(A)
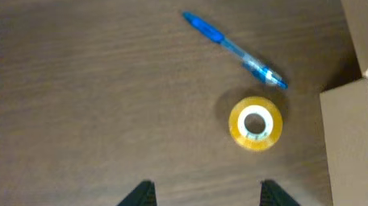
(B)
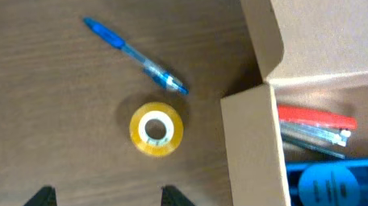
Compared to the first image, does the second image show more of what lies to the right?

Yes

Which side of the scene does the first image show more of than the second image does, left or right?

Left

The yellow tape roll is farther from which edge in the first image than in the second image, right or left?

Left

